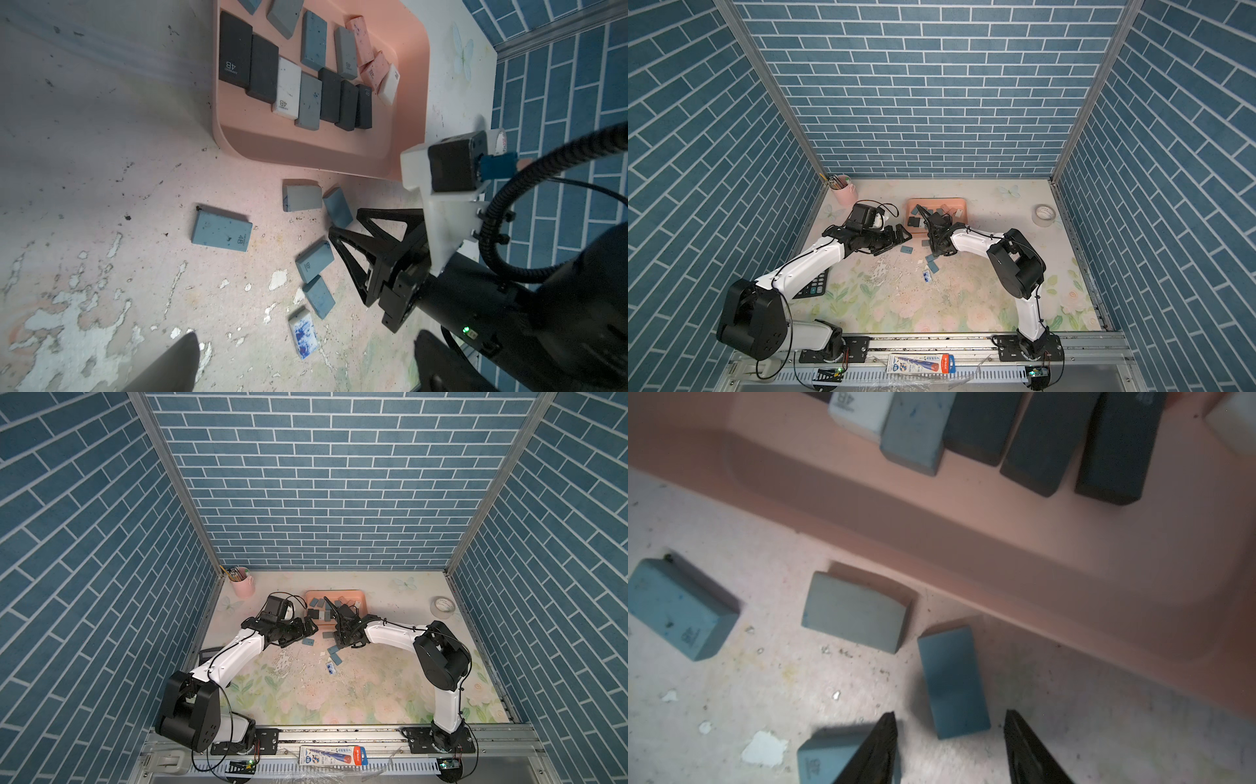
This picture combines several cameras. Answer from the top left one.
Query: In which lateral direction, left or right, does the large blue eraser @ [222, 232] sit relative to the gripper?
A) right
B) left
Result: B
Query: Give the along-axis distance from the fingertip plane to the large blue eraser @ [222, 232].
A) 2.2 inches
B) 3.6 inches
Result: B
